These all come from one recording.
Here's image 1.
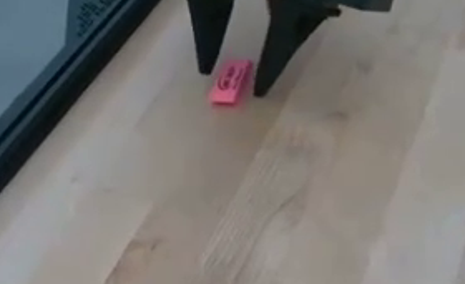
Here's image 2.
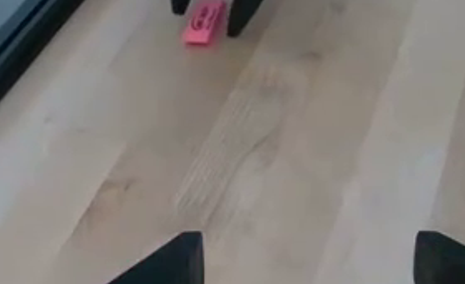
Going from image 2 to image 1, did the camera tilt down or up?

Up.

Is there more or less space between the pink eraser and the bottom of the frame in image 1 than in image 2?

Less.

